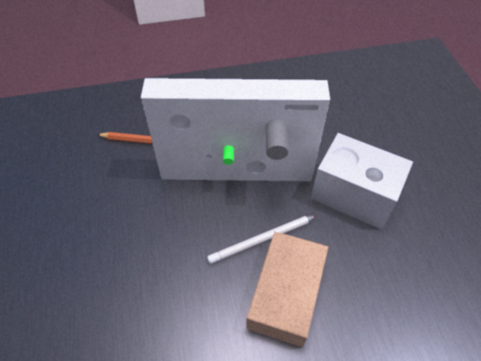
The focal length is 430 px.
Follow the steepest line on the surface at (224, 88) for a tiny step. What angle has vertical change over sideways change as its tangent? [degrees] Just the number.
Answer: 0
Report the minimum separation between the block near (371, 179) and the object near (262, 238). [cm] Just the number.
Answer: 2
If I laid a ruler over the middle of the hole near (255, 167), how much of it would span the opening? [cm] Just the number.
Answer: 2
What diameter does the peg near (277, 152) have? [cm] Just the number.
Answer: 2
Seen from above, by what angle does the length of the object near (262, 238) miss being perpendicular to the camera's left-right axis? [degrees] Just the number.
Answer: 65
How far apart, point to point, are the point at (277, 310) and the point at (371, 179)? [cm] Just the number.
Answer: 16
